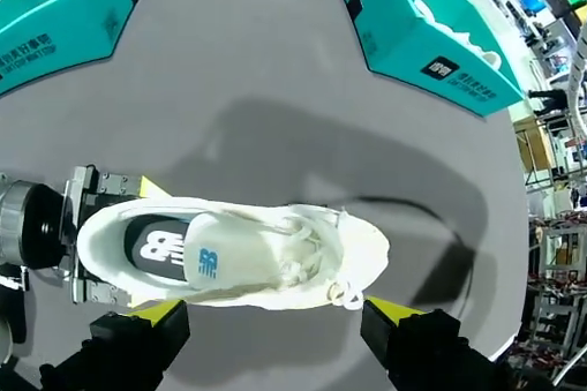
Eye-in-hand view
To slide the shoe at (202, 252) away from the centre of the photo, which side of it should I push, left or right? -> right
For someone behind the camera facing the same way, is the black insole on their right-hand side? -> no
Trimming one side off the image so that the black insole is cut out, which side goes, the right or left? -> left
